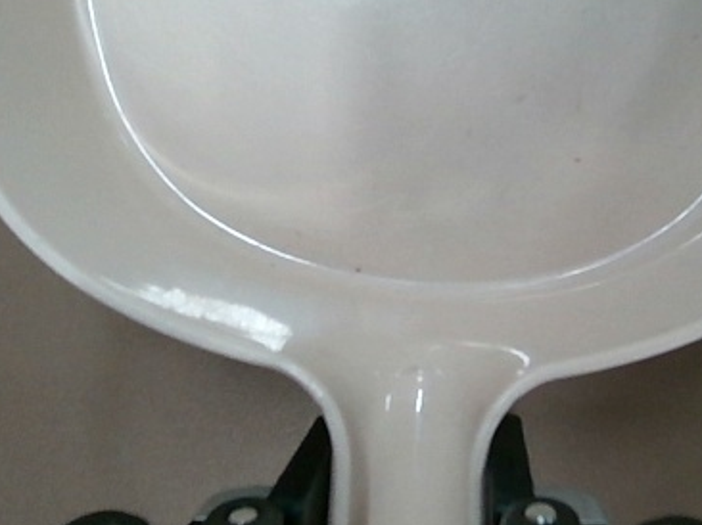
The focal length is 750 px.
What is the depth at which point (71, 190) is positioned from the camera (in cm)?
17.2

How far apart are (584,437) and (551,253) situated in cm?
5.2

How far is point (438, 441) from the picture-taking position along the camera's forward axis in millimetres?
138

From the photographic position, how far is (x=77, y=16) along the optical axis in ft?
0.668

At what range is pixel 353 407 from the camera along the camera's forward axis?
5.58 inches

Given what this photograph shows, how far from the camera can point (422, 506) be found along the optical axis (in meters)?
0.134

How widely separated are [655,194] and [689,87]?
0.031m

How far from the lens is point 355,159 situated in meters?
0.200

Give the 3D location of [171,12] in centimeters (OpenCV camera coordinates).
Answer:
(-4.8, -6.8, 20.4)

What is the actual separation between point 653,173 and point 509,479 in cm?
10.0

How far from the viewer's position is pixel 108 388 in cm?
21.8

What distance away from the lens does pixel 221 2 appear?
0.666 feet

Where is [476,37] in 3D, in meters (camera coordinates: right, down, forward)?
(0.034, -0.061, 0.195)

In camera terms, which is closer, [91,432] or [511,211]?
[511,211]

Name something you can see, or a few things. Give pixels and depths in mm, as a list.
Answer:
- pan [436,45]: 197 mm

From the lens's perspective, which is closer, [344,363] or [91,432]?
[344,363]

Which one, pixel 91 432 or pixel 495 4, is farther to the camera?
pixel 91 432

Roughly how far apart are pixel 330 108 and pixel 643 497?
0.136 m
